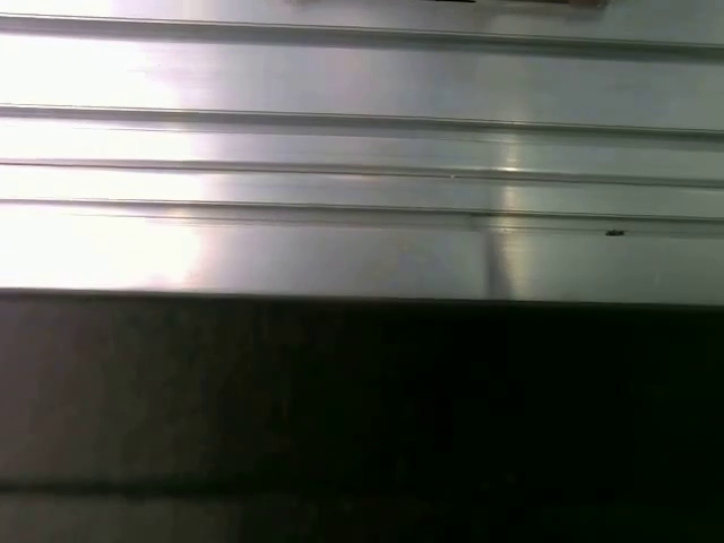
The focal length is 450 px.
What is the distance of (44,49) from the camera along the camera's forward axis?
0.629 feet

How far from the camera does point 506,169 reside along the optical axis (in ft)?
0.670

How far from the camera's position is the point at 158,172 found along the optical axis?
0.198 metres

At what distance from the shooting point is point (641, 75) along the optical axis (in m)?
0.202

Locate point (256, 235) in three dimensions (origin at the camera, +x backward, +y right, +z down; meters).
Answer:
(-0.202, -0.047, -0.018)

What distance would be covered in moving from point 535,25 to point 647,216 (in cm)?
10.2

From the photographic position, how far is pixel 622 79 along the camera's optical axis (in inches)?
7.93

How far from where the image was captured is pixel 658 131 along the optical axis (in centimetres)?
20.3

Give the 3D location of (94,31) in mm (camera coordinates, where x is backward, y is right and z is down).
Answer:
(-193, -115, -106)

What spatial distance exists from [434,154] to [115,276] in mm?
152

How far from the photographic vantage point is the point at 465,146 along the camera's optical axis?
0.202 m

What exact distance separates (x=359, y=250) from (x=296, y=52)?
0.299ft

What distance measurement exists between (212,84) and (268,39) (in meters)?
0.032

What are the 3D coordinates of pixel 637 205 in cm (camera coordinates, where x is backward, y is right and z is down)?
(-20.7, 13.0, -3.3)

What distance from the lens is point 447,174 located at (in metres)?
0.204

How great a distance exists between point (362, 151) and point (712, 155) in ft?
0.531

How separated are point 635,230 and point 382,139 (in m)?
0.126

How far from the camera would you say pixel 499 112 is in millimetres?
199
